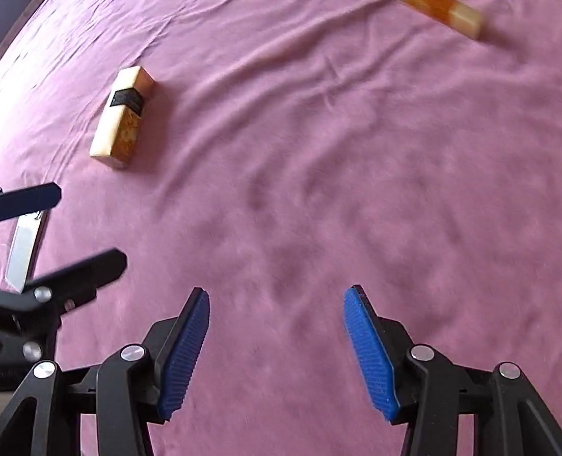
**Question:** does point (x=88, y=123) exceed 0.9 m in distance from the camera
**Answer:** No.

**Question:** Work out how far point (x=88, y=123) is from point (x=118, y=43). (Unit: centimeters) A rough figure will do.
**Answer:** About 17 cm.

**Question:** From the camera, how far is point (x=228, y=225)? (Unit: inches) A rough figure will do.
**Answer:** About 11 in.

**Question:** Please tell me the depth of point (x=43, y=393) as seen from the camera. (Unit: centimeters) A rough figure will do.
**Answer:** About 5 cm.

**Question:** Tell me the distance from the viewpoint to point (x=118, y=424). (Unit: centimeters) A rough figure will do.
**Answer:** About 5 cm.

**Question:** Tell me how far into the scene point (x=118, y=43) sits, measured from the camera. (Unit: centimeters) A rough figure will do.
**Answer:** About 41 cm.

